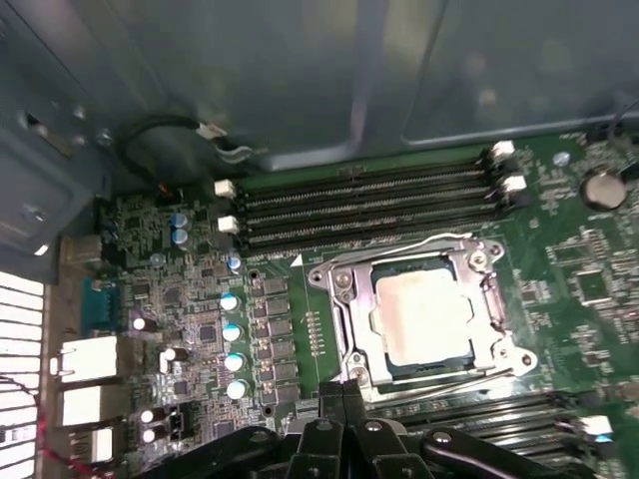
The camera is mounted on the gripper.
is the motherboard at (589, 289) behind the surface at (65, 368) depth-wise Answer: yep
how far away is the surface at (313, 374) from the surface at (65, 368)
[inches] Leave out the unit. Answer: 4.2
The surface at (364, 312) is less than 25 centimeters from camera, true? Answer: yep
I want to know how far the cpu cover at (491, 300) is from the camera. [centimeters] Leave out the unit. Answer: 19.4
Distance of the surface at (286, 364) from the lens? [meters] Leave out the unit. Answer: 0.185
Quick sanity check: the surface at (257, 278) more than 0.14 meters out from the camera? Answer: yep
